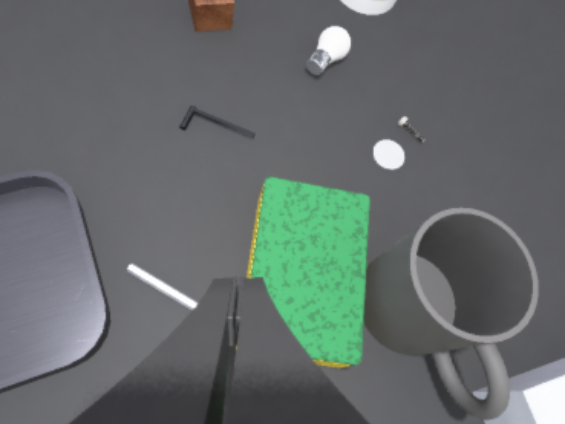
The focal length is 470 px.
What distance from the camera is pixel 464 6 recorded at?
1.357 ft

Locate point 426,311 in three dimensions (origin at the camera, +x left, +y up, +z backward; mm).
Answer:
(-68, -47, -222)

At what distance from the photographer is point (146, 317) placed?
0.892 feet

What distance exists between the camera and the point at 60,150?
0.30 metres

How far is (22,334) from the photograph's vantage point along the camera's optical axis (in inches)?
10.00

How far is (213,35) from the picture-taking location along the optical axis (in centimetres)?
35.4

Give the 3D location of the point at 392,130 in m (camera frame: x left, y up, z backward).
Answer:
(-0.082, 0.060, -0.352)

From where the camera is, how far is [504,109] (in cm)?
37.9

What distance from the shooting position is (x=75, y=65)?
1.061 ft

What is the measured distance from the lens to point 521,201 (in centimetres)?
35.0

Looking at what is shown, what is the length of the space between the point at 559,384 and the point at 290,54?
0.912ft
